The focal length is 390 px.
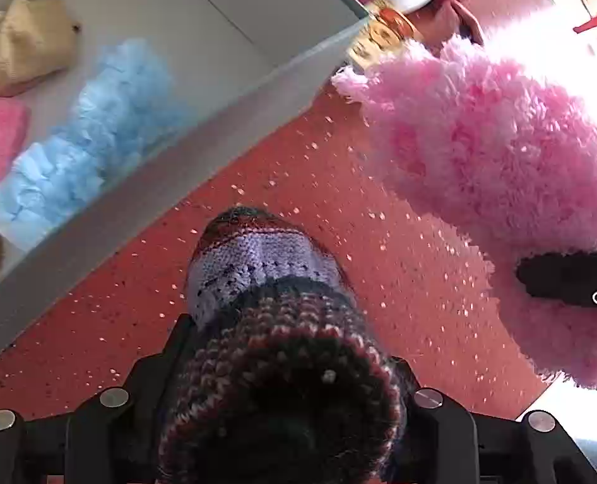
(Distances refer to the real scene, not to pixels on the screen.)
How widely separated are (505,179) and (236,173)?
17.8 cm

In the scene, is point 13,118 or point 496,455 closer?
point 496,455

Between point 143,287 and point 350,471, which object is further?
point 143,287

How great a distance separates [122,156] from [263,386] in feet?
0.588

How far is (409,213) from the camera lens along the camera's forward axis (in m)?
0.286

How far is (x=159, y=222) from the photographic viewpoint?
0.235 metres

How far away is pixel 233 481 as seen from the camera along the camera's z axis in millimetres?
68

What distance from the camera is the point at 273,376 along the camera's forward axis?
65 millimetres

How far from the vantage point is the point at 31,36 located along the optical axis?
18.6cm

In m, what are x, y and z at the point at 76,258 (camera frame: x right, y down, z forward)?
(-0.109, 0.009, 0.170)

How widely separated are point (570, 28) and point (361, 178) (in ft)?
1.612

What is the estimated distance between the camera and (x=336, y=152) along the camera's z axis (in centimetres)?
27.6

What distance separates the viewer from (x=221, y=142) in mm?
195

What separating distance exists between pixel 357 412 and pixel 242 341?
2.6 cm

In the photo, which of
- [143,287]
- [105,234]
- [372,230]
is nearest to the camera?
[105,234]

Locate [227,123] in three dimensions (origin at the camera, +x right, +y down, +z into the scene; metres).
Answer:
(-0.033, -0.055, 0.173)

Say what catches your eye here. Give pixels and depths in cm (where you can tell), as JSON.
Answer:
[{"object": "slipper", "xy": [501, 184], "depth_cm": 12.1}, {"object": "beige cloth", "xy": [16, 51], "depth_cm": 18.0}, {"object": "open grey box", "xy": [243, 108]}, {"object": "lilac band", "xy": [263, 264]}]

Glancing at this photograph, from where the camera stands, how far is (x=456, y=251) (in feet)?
0.966
